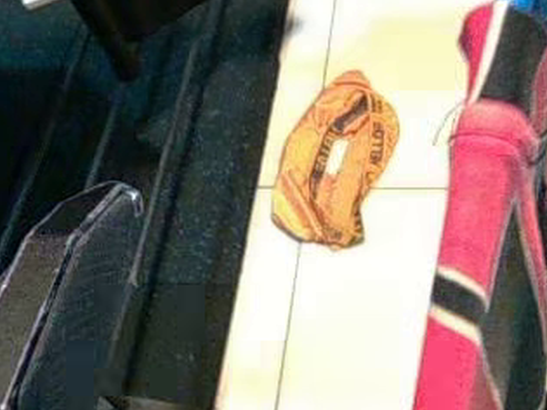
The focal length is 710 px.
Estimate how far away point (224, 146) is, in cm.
115.8
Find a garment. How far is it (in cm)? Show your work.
Position in the image: (341, 148)
Edges: (288, 141), (379, 173)
Span in the image = √((379 - 288)² + (173 - 141)²) = 96 px
Physical span ≈ 15.9 cm
Distance from the camera = focal length × physical span / span in the image = 710 × 15.9 / 96 = 117.6 cm
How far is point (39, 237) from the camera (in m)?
0.092
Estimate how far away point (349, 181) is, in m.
1.104
